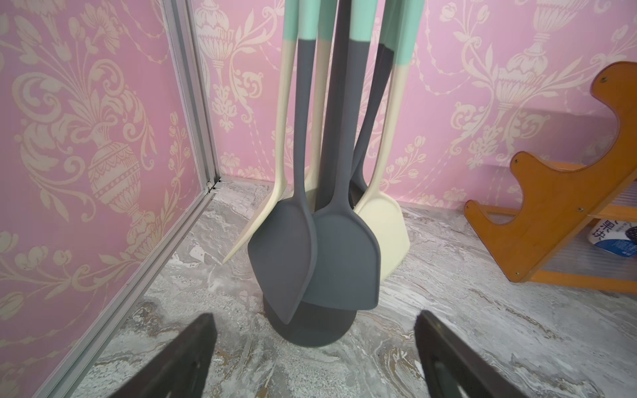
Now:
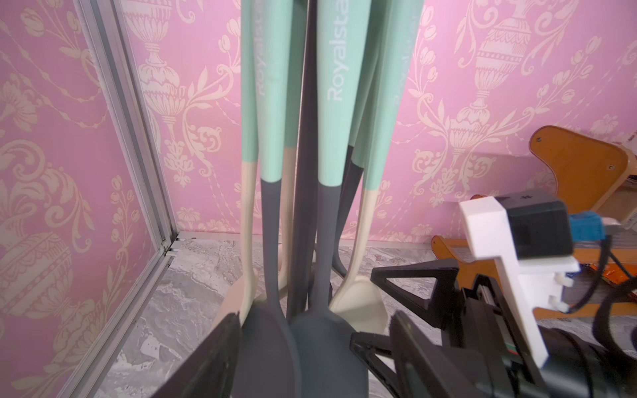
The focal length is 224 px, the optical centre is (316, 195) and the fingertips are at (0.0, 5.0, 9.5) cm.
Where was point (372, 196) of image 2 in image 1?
[402, 73]
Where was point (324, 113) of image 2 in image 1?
out of view
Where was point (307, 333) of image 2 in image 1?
[328, 225]
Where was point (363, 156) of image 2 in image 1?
[395, 38]
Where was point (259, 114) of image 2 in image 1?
out of view
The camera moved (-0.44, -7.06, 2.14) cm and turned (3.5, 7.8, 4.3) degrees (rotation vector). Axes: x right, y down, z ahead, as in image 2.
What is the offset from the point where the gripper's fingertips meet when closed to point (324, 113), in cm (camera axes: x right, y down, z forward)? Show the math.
Same point in image 1: out of view, so can't triangulate
Depth by eye ≈ 9.5 cm
Right of the camera ≈ 0.3 cm
Down from the camera ≈ -3.2 cm
Offset = (right, down, depth) - fingertips = (0.3, -3.2, 9.5) - (0.0, 5.0, 9.5) = (0.3, -8.2, 0.0) cm
If I closed now, would that point be between the fingertips? no
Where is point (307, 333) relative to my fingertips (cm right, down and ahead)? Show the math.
Same point in image 1: (328, 225)
Lens distortion: small
Without the rotation = (328, 225) rotated by (-3.5, -7.8, -4.3) degrees = (300, 239)
Parallax in y = 239 - 333 = -94 px
Pixels from centre = 239 - 195 = 44 px
Depth = (focal length × move down - pixels from centre × move ahead) / parallax = (224 × (-7.06) - 44 × 2.14) / (-94) = (-1581.44 - 94.16) / (-94) = -1675.6 / (-94) = 17.8 cm
Right of the camera ≈ -0.7 cm
Down from the camera ≈ 10.3 cm
Offset = (right, down, depth) - fingertips = (-0.7, 10.3, 17.8) - (0.0, 5.0, 9.5) = (-0.7, 5.3, 8.3) cm
If I closed now, would that point be between the fingertips? no
